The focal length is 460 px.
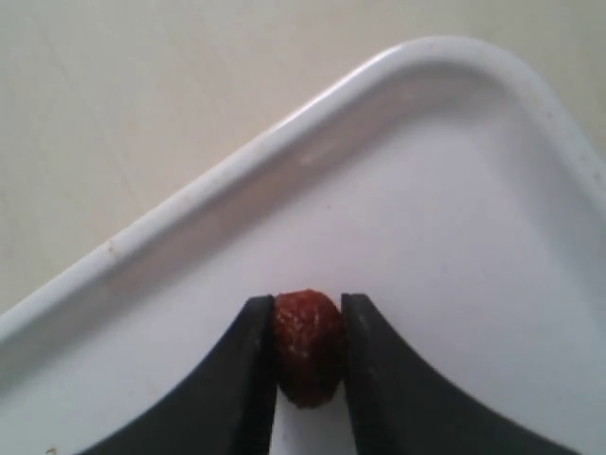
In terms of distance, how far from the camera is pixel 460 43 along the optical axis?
115 millimetres

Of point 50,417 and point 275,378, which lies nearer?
point 275,378

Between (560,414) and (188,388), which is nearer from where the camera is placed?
(188,388)

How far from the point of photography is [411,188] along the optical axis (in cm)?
12.0

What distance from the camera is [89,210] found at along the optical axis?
13.5 centimetres

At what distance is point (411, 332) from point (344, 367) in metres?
0.022

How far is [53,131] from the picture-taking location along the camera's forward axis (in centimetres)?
13.6

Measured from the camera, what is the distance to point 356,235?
0.403ft

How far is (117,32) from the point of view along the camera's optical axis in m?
0.132

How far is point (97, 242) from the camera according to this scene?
0.134m

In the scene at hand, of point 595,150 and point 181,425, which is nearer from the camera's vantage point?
point 181,425

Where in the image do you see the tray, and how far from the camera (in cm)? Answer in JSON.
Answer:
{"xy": [283, 142], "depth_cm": 12.1}

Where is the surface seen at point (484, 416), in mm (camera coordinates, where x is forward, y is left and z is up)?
(66, -26, -29)

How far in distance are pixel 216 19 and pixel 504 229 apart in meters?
0.093

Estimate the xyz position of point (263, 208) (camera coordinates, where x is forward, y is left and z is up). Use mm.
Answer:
(126, 10, 0)

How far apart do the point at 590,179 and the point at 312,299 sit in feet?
0.237

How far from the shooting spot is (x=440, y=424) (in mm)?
64

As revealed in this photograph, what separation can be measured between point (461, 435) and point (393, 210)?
0.067 m
